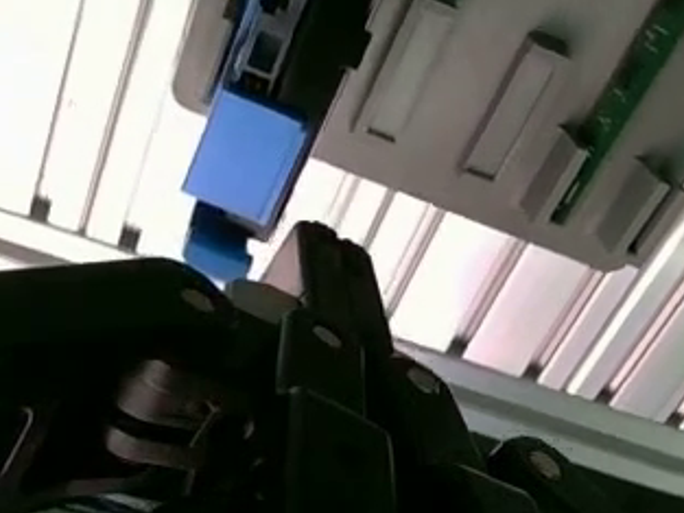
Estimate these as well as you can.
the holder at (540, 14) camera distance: 33.4 cm.
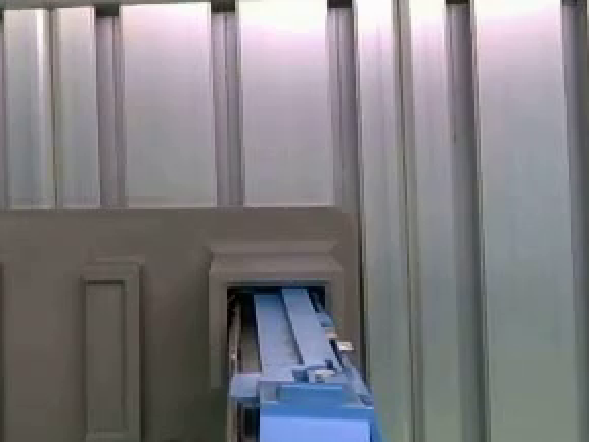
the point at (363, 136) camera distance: 27.4 cm.
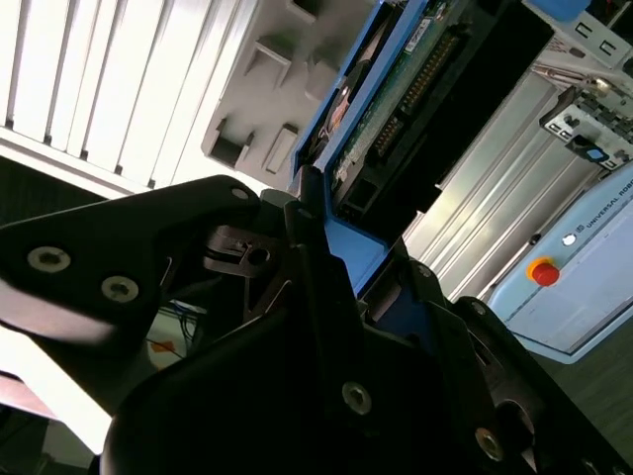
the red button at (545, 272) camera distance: 48.1 cm.
